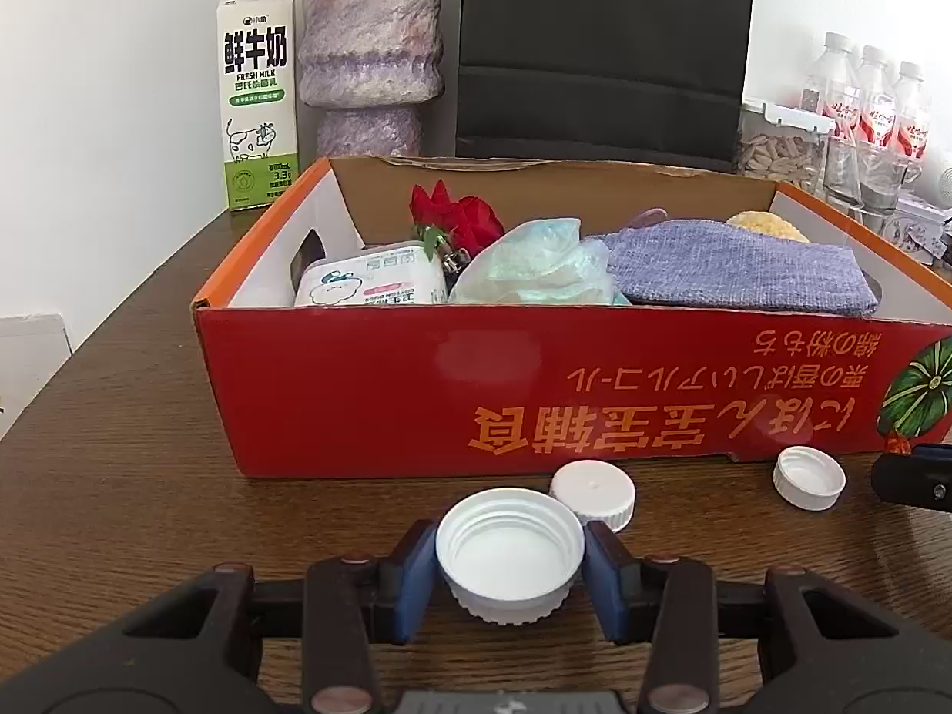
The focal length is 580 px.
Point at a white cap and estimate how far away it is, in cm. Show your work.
Pixel: (595, 489)
Endpoints: (551, 483), (634, 502)
Apparent size = sqrt((634 - 551)^2 + (502 - 483)^2) = 85 px
True size ≈ 2.9 cm
Depth = focal length * true size / apparent size = 580 * 2.9 / 85 = 19.8 cm
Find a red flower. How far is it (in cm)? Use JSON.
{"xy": [471, 225], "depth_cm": 24.5}
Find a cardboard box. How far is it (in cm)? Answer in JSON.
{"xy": [446, 388], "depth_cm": 17.7}
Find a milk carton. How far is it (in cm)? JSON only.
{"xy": [257, 2], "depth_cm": 38.6}
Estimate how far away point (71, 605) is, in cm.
13.8
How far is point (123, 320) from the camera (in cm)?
30.0
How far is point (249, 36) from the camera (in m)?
0.398
